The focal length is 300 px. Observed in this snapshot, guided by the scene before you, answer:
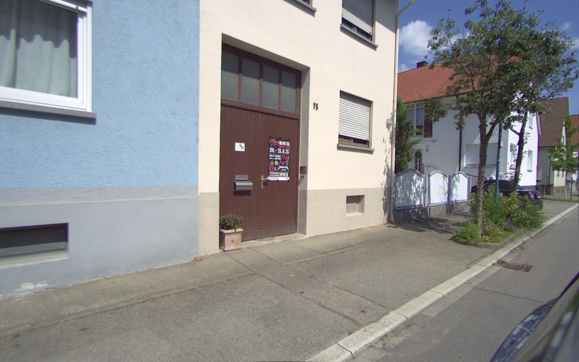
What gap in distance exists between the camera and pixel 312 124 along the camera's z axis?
21.3ft

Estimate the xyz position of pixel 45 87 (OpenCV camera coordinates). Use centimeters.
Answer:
(-286, -104, 357)

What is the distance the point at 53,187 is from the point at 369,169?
6743 mm

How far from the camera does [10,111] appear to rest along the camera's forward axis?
322 cm

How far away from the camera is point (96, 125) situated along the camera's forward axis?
3.76 metres

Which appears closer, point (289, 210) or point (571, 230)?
point (289, 210)

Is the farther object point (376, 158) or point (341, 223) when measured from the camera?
point (376, 158)

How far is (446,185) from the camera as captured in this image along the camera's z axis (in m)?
11.5

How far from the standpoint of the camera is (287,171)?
636 cm

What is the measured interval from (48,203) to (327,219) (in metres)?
5.10

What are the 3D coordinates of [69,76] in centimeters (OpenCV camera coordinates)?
(-270, -121, 375)

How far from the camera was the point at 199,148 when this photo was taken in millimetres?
4726

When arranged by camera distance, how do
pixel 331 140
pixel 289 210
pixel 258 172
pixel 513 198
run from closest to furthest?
pixel 258 172
pixel 289 210
pixel 331 140
pixel 513 198

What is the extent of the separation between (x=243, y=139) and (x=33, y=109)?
3.04 meters

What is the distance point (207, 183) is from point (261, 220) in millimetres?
1516

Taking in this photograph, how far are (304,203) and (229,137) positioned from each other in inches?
87.0

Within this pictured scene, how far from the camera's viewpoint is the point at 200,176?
4.75 m

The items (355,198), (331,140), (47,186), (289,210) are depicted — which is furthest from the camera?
(355,198)

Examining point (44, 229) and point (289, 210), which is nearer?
point (44, 229)

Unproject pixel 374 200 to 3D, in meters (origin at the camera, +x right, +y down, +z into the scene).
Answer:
(2.43, 0.60, 8.22)

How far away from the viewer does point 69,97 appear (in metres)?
3.65

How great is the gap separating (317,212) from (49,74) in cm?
505

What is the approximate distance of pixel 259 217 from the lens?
5909 mm
